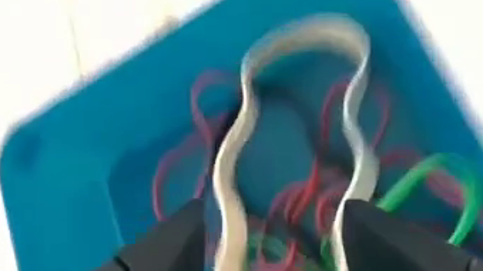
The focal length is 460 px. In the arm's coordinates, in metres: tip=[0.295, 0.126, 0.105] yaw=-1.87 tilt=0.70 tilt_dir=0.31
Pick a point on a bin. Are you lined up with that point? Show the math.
Bin: pixel (77, 187)
Going straight down, the gripper lands at: (359, 223)
Gap right in the image ≈ -0.141 m
Gap up in the image ≈ 0.019 m
Image right, in the arm's axes = (cos(yaw), sin(yaw)) = (cos(-1.87), sin(-1.87)) = (-0.295, -0.956)
Image up, in the arm's axes = (-sin(yaw), cos(yaw)) = (0.956, -0.295)
Move = gap right · image right + gap up · image up = -0.141 · (-0.295, -0.956) + 0.019 · (0.956, -0.295) = (0.060, 0.129) m
Target = tip + move = (0.295, 0.126) + (0.060, 0.129) = (0.355, 0.255) m
Distance to move = √(0.060² + 0.129²) = 0.142 m
Lined up (within 0.02 m)? 0.142 ≥ 0.02, so no
